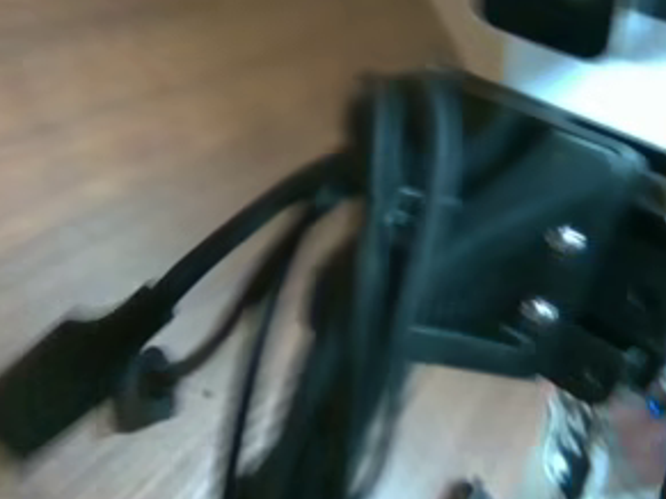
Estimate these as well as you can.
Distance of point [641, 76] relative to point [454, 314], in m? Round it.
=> 0.08 m.
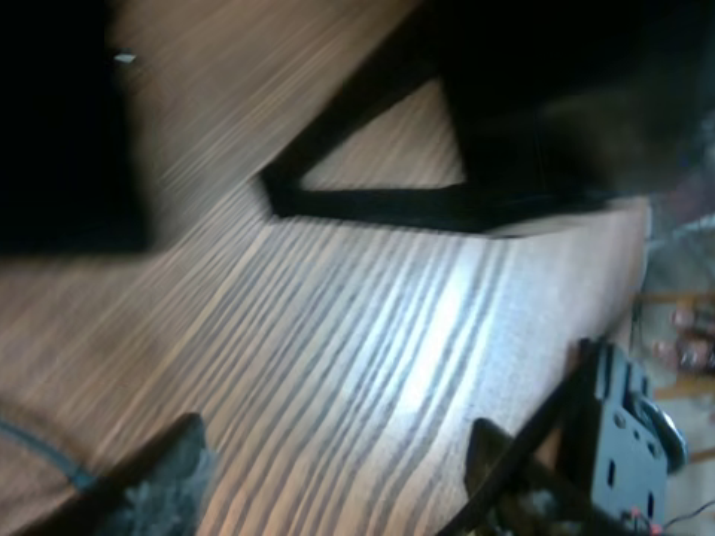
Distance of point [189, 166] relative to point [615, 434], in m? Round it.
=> 0.29 m.
